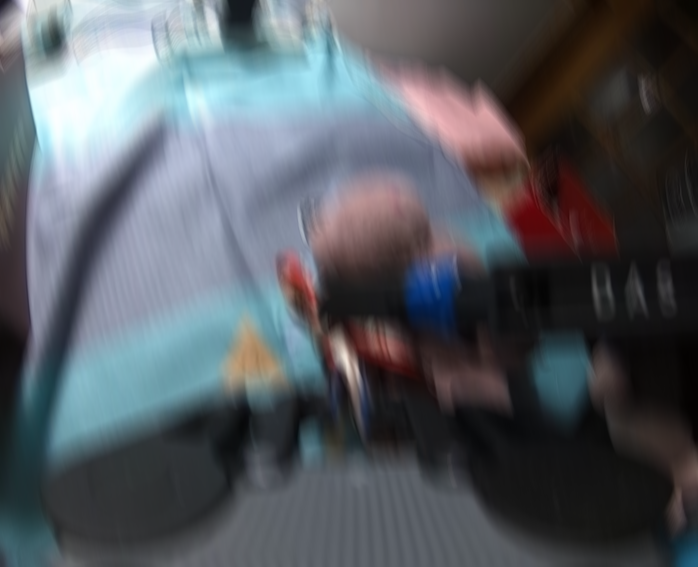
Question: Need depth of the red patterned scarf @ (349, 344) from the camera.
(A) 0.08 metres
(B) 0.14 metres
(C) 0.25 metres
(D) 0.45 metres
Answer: B

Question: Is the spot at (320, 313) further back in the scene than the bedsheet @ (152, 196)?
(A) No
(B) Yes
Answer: A

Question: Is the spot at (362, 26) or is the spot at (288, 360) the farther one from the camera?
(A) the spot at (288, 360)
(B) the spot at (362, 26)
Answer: B

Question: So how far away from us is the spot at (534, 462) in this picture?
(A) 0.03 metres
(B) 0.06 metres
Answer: B

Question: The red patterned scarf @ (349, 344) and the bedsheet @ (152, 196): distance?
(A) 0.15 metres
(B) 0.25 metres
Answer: A

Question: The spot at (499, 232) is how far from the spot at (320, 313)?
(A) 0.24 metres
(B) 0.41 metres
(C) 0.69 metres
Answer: A

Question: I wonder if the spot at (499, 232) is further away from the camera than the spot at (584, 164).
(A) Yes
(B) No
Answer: B

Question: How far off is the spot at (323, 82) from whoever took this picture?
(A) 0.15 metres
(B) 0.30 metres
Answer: B

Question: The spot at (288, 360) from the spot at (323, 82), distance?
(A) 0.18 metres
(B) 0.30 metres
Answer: B

